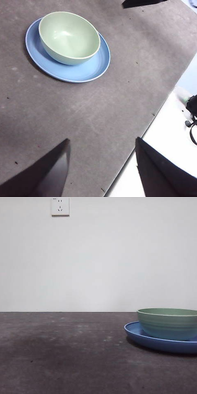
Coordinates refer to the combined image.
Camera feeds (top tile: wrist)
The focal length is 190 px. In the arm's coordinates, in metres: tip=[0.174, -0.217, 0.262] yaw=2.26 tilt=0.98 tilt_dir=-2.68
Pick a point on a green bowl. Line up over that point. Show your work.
Green bowl: at (68, 37)
Where the gripper would land: (59, 192)
Error right in the picture ≈ -0.025 m (measured in the arm's xy plane; from this camera angle, the point appears right of the landing spot)
Error up in the picture ≈ 0.351 m
Picture right, in the arm's axes = (cos(yaw), sin(yaw)) = (cos(2.26), sin(2.26)) = (-0.636, 0.772)
Picture up, in the arm's axes = (-sin(yaw), cos(yaw)) = (-0.772, -0.636)
Move = error right × picture right + error up × picture up = -0.025 × (-0.636, 0.772) + 0.351 × (-0.772, -0.636) = (-0.255, -0.243) m
New position = tip + move = (0.174, -0.217) + (-0.255, -0.243) = (-0.081, -0.460) m
Distance to move = √((-0.255)² + (-0.243)²) = 0.352 m
Lined up already (within 0.02 m)? 0.352 ≥ 0.02, so no
